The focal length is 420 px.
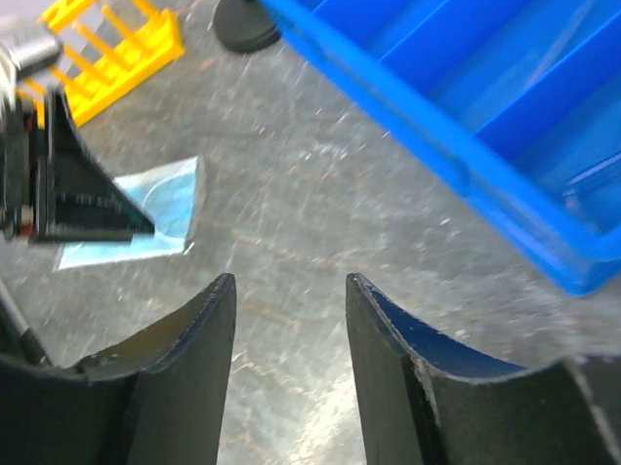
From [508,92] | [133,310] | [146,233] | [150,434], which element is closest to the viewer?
[150,434]

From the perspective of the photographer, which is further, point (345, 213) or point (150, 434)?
point (345, 213)

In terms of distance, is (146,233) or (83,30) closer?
(146,233)

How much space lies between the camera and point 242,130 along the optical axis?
0.388 m

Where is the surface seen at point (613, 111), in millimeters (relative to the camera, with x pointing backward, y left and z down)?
(-253, -178, -71)

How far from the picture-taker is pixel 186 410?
7.7 centimetres

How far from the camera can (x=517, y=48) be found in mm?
292

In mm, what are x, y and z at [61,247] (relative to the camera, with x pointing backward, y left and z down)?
(-448, 272, 16)

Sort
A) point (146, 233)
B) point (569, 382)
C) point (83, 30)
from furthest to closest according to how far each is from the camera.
1. point (83, 30)
2. point (146, 233)
3. point (569, 382)

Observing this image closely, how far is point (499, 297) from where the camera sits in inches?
9.72

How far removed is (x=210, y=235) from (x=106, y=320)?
129 mm

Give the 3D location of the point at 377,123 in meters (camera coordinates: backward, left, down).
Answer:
(-0.326, -0.051, -0.084)

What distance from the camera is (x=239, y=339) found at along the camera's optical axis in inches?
12.23

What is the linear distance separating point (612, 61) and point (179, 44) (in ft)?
1.352

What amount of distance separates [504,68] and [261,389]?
276 millimetres

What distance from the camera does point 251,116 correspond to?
390 mm

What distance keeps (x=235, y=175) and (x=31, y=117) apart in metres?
0.158

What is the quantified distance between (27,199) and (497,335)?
0.306m

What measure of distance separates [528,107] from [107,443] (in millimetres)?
249

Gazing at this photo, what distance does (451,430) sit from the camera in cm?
5.5

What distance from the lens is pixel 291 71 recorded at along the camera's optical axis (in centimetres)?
38.8

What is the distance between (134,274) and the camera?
1.258 feet

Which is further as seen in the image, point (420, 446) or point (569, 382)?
point (420, 446)
